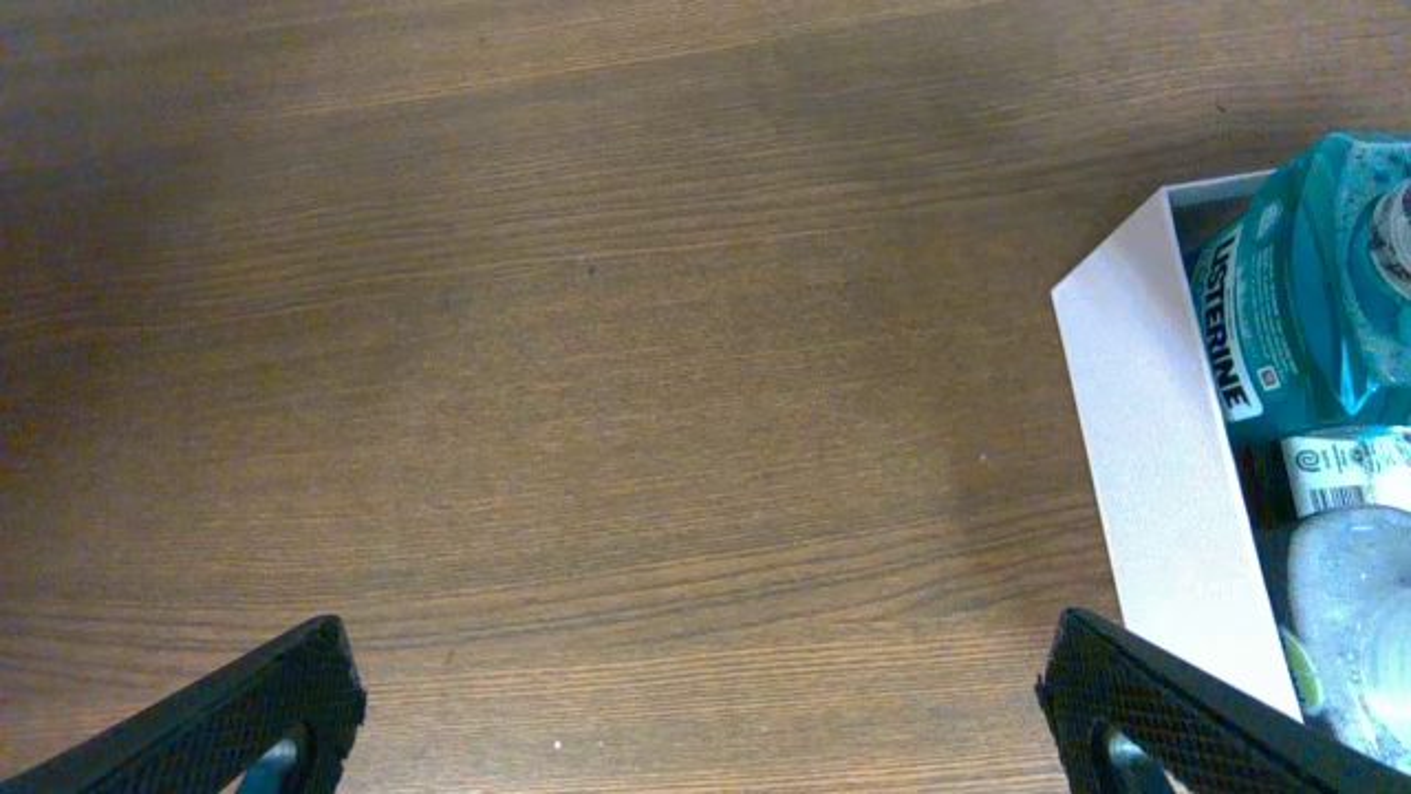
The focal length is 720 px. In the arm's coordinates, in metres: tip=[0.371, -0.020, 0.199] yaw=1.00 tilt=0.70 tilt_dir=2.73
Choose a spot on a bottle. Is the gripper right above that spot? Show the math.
Bottle: pixel (1301, 276)
Where the gripper would land: (767, 595)
Offset right in the image ≈ 0.142 m
Offset up in the image ≈ 0.085 m
Image right, in the arm's axes = (cos(yaw), sin(yaw)) = (cos(1.00), sin(1.00)) = (0.540, 0.841)
Image up, in the arm's axes = (-sin(yaw), cos(yaw)) = (-0.841, 0.540)
Move = offset right * image right + offset up * image up = 0.142 * (0.540, 0.841) + 0.085 * (-0.841, 0.540) = (0.005, 0.165) m
New position = tip + move = (0.371, -0.020) + (0.005, 0.165) = (0.376, 0.145) m
Distance to move = sqrt(0.005^2 + 0.165^2) = 0.165 m
Lined up (within 0.02 m)? 0.165 >= 0.02, so no
